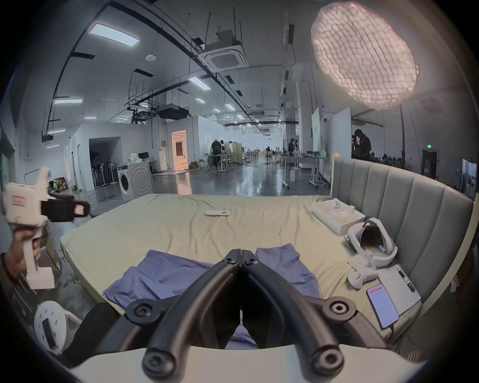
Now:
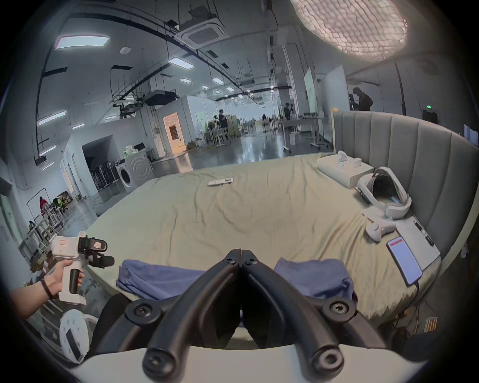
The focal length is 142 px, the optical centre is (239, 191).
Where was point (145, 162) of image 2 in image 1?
[146, 174]
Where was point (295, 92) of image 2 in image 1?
[301, 128]
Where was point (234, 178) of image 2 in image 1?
[231, 211]
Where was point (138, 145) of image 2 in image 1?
[143, 153]
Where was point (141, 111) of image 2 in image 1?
[153, 120]
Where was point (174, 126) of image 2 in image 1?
[180, 143]
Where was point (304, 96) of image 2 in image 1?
[309, 134]
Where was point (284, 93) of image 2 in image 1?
[291, 128]
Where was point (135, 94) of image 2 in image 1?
[150, 102]
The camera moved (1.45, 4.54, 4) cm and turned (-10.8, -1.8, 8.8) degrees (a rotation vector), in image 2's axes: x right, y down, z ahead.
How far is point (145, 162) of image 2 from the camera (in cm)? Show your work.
Match in image 1: (146, 174)
Lens distortion: too large to triangulate
Depth by eye ≈ 259.8 cm
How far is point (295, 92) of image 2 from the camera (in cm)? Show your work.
Match in image 1: (301, 128)
Lens distortion: too large to triangulate
Depth by eye ≈ 455.5 cm
